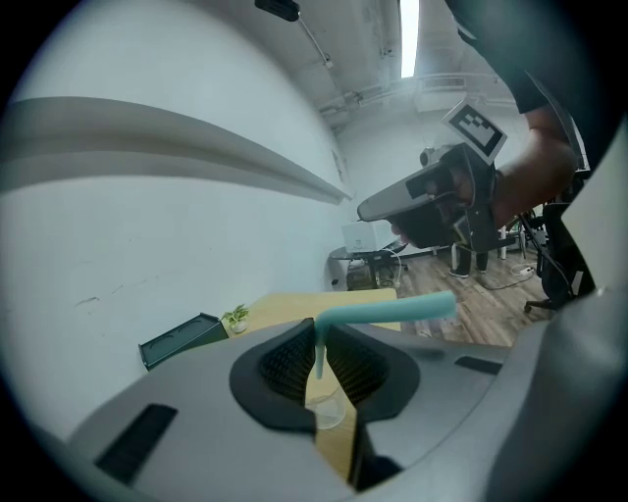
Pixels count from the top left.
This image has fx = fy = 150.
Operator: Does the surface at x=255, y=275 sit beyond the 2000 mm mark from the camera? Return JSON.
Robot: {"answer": false}
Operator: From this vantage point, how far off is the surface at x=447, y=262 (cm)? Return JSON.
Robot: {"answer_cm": 193.2}
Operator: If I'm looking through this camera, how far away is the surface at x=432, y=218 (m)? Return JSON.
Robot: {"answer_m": 0.152}
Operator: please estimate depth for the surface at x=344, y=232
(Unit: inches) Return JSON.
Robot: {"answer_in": 48.2}
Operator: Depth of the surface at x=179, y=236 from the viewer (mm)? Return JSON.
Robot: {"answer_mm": 403}
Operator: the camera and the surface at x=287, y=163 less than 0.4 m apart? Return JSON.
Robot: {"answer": false}
